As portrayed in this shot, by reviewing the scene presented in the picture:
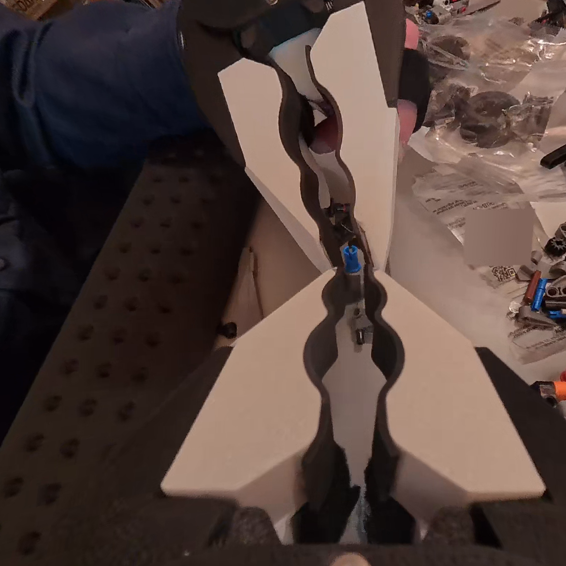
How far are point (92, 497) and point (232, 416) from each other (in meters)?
0.02

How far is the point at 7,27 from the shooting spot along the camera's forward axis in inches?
13.59

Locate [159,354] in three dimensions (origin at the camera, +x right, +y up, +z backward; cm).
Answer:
(-6.8, -4.3, -24.3)

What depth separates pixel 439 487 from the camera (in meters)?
0.06

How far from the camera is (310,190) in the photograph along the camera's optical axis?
0.544 ft

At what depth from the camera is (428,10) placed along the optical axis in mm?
382

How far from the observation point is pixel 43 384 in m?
0.25

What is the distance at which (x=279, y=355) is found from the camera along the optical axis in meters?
0.09

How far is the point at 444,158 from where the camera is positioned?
0.29 meters

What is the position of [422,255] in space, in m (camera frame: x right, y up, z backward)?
(0.099, 0.019, -0.259)

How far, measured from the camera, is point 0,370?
300 millimetres

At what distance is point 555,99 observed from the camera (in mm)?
285

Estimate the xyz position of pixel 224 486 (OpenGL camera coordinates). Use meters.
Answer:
(-0.009, -0.034, -0.065)
